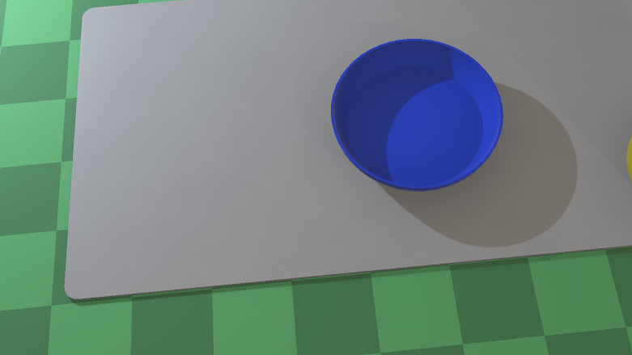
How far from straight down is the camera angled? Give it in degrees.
25 deg
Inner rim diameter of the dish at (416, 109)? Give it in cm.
11.4 centimeters
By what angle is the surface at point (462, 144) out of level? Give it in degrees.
0 deg
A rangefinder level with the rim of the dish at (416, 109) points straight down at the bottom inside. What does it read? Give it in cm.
2.1 centimeters
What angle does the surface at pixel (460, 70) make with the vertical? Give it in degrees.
28 deg
